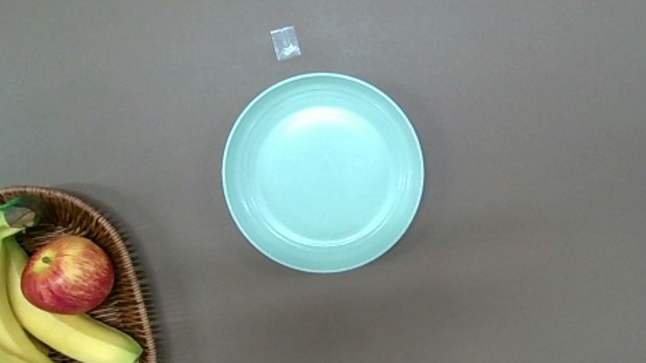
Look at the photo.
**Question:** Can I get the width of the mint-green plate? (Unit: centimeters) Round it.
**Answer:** About 20 centimeters.

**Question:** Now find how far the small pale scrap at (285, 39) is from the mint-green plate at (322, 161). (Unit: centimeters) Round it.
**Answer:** About 13 centimeters.

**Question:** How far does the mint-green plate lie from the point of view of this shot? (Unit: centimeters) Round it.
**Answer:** About 54 centimeters.

